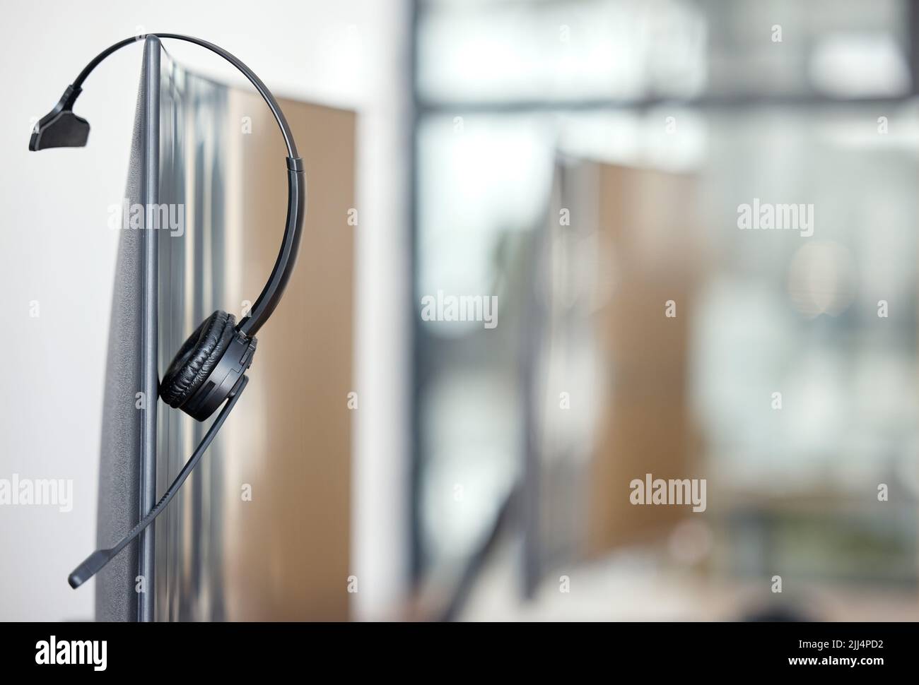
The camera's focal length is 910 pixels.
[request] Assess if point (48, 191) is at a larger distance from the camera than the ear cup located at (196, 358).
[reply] Yes.
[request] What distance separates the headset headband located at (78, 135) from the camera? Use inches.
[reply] 21.4
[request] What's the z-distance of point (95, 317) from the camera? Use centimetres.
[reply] 67.1
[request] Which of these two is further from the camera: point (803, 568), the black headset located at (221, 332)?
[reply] point (803, 568)
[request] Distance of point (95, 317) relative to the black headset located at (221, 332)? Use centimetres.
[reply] 23.4
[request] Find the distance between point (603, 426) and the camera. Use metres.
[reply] 0.723
